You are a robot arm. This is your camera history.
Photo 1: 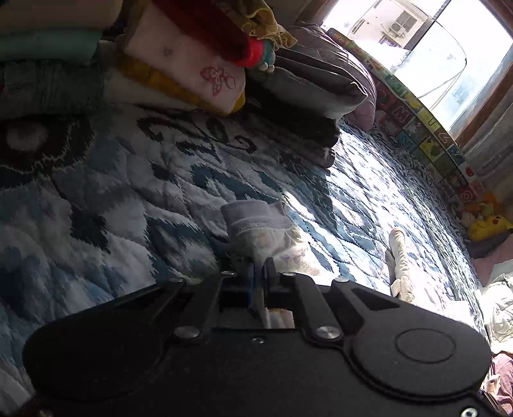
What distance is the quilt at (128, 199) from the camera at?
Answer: 0.170 metres.
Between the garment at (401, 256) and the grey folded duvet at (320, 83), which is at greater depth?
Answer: The grey folded duvet.
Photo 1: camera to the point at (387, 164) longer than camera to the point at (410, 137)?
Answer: Nope.
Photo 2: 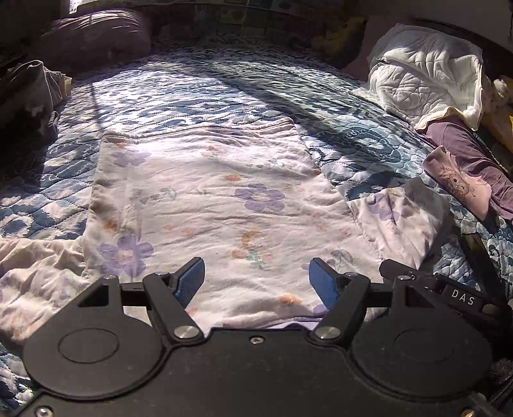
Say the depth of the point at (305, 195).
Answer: 0.287 metres.
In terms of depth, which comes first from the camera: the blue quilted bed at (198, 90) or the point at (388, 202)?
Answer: The point at (388, 202).
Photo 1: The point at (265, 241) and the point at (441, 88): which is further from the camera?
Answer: The point at (441, 88).
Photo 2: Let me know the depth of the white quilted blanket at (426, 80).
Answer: 0.618 metres.
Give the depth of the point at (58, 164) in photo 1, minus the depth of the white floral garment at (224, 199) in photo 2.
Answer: -0.112 metres.
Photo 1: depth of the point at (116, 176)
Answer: 0.175 metres.
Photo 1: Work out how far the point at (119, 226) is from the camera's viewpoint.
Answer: 0.153 metres.
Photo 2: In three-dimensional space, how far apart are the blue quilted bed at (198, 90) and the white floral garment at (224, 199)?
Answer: 0.432 metres.
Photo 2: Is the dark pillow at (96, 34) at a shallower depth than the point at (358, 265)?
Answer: Nope.
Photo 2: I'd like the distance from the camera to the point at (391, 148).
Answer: 0.486 metres.
